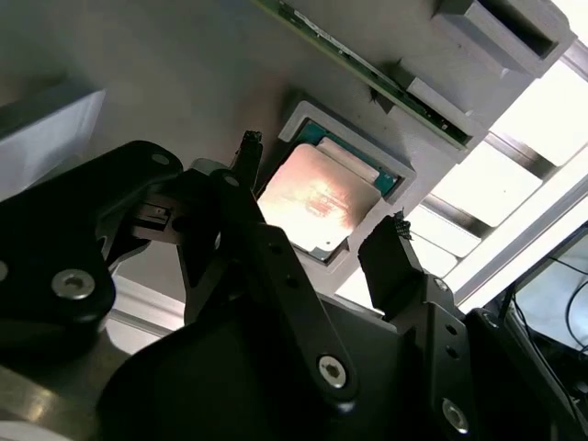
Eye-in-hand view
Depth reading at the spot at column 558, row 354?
58.0 inches
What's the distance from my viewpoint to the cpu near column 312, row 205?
6.1 inches
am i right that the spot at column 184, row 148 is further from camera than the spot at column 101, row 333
yes
